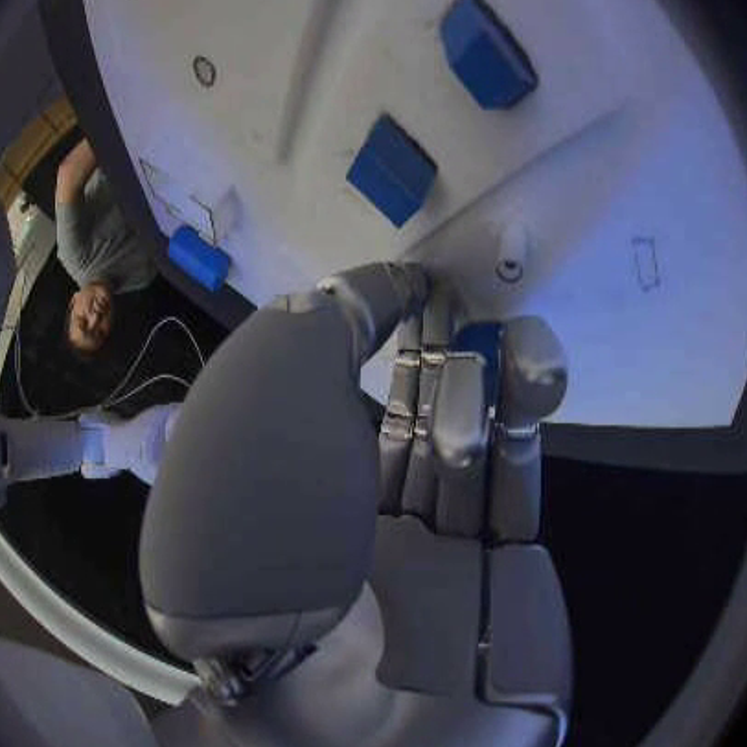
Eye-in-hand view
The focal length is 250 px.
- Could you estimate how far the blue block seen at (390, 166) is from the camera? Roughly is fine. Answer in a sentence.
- It's 2 inches away.
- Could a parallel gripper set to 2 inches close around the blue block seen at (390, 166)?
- yes
